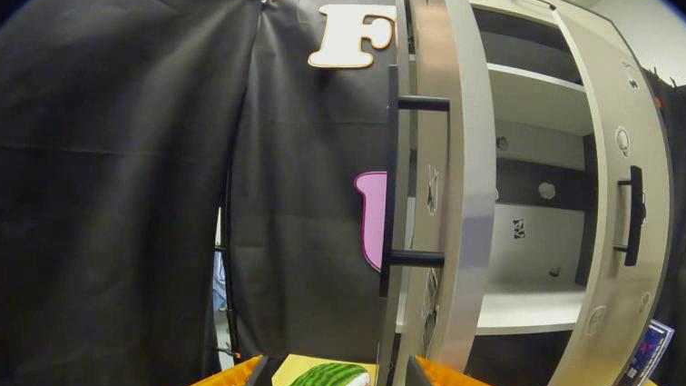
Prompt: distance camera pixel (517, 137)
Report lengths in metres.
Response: 0.584 metres

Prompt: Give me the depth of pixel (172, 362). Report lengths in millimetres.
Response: 438 millimetres

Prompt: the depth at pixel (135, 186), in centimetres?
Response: 41.5 centimetres

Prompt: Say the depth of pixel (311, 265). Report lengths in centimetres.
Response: 72.0 centimetres

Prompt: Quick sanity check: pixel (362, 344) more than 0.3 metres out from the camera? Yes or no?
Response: yes

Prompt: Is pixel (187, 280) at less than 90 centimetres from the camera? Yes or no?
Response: yes

